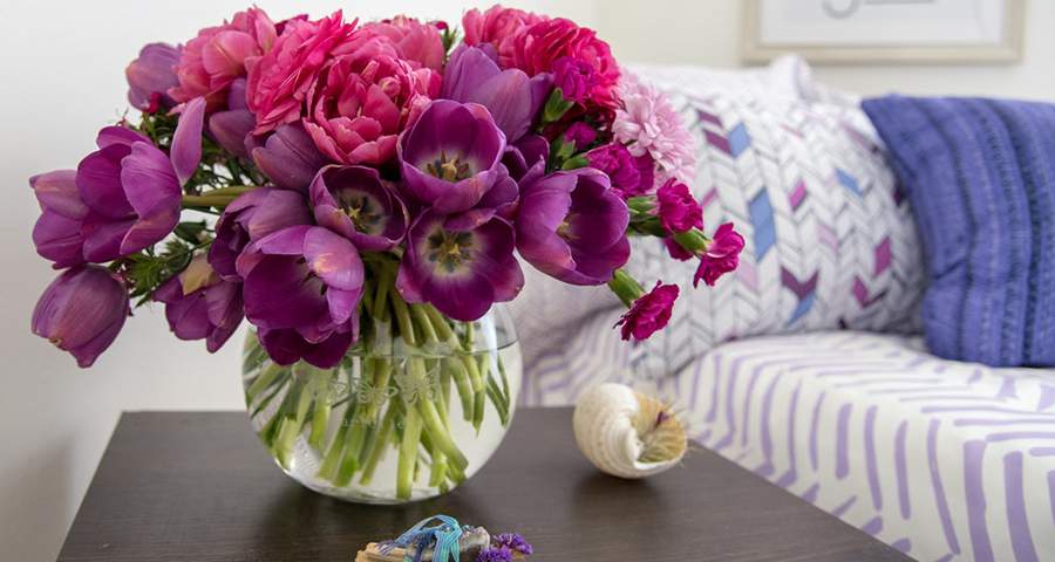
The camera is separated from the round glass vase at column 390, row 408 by 0.902 m.
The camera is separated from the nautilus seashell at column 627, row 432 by 1.020 m.
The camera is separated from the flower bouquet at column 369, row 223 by 0.812 m.
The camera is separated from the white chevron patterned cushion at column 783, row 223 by 1.441 m.
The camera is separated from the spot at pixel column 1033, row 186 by 1.367 m.
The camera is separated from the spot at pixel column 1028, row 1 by 2.024 m.
